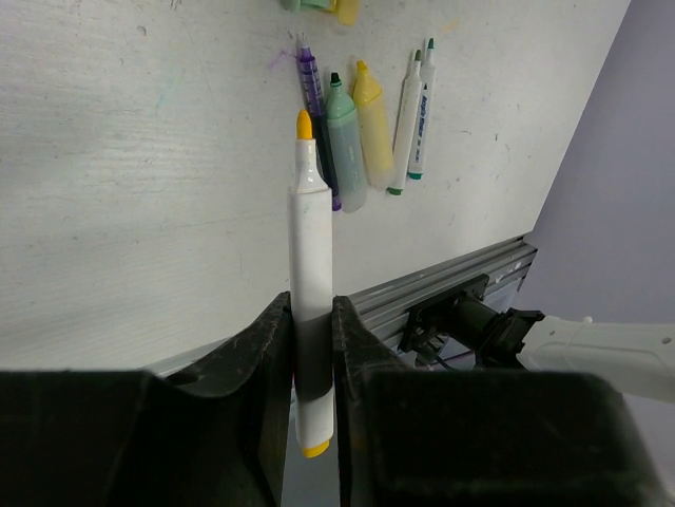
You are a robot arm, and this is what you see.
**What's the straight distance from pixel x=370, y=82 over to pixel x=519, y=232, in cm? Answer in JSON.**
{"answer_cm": 48.7}

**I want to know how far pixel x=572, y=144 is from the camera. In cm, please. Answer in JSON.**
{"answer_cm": 67.9}

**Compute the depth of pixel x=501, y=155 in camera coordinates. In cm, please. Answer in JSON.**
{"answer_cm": 49.0}

